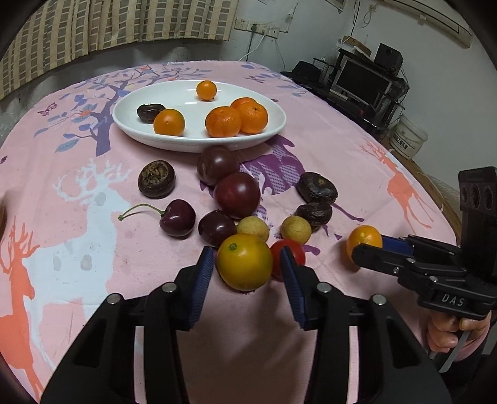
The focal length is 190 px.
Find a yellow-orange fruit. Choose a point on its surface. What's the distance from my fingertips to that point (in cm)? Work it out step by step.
Where the fingertips would meet: at (245, 254), depth ≈ 13.1 cm
Yellow-orange fruit: at (244, 262), depth ≈ 10.7 cm
Ahead = object depth − fingertip depth = 10.7 − 13.1 = -2.4 cm
Right of the fingertips ≈ 0.0 cm
Down from the fingertips ≈ -0.2 cm
Total distance = √(ahead² + right² + down²) = √((-2.4)² + 0.0² + (-0.2)²) = 2.4 cm
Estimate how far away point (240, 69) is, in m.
0.554
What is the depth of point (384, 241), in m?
0.142
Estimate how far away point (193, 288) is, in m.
0.077
